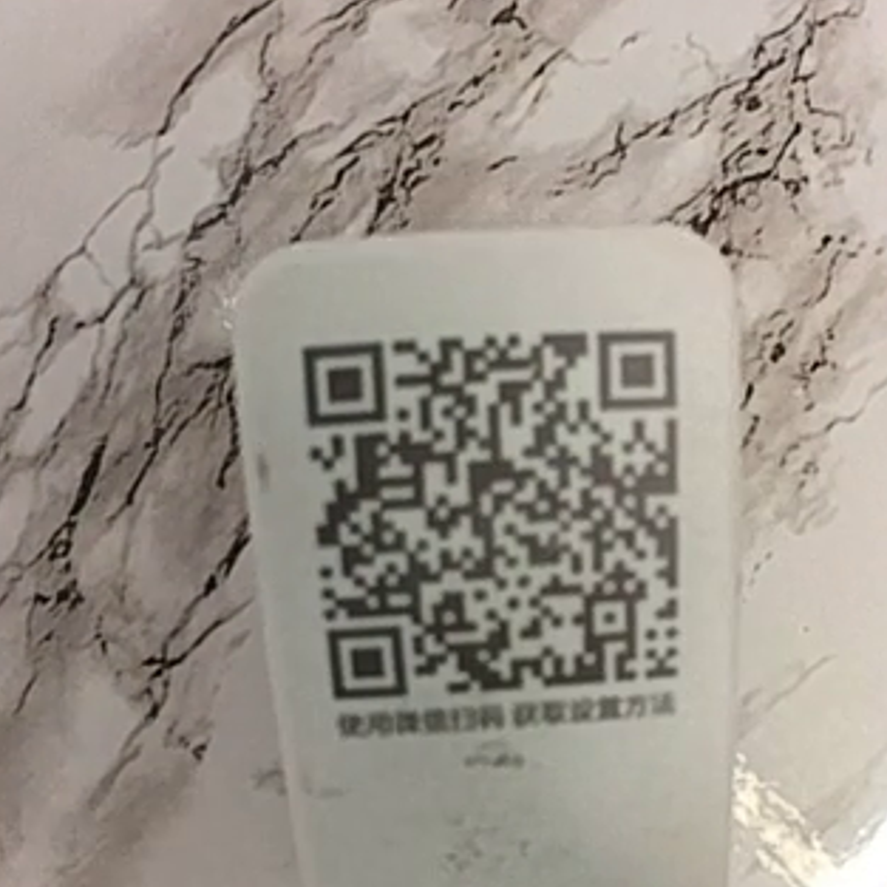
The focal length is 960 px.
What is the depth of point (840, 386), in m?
0.145
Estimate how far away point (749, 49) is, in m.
0.148
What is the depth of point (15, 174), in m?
0.145
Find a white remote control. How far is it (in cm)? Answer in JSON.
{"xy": [488, 420], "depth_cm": 6.2}
